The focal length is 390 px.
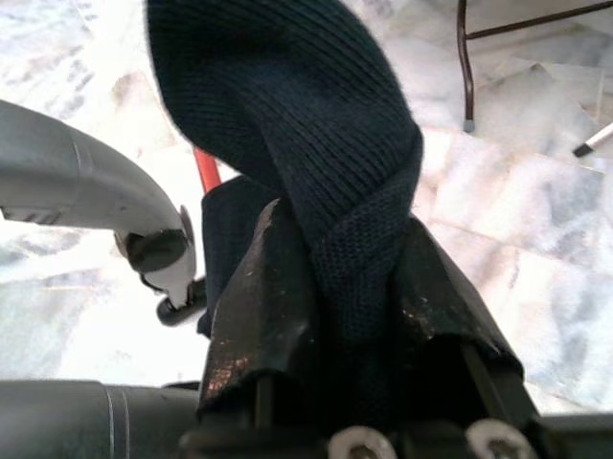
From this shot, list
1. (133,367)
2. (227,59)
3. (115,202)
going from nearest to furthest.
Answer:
(227,59)
(115,202)
(133,367)

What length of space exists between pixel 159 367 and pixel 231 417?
0.826 metres

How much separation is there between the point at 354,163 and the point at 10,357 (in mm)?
1090

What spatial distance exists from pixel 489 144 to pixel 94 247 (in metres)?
0.987

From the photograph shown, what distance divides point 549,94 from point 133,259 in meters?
1.019

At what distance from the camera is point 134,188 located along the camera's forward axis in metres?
0.379

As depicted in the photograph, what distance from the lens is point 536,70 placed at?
0.994 metres

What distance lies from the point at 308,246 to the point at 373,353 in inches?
0.78

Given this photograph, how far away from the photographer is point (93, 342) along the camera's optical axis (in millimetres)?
840

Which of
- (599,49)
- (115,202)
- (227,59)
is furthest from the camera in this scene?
(599,49)

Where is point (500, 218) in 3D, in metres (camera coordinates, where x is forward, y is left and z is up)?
(0.840, -0.416, 0.013)

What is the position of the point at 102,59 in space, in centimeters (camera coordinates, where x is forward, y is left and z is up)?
(116.9, 63.2, 50.4)

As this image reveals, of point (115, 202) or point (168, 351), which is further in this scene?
point (168, 351)

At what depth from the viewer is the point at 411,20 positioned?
43.59 inches

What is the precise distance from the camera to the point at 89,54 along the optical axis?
118.7cm

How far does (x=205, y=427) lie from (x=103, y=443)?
246 mm

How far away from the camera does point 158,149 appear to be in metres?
1.005

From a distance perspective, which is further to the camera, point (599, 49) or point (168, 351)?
point (599, 49)

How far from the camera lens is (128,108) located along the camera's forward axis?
1.074 metres

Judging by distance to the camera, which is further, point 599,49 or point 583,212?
point 599,49

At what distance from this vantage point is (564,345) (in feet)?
2.374

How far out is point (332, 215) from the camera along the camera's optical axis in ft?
0.199

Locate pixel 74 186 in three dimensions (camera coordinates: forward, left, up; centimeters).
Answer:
(32.1, 19.7, 3.2)
